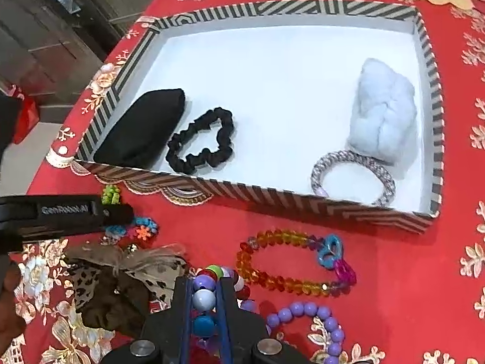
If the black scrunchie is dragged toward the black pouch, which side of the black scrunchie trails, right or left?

Right

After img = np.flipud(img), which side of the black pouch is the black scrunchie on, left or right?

Right

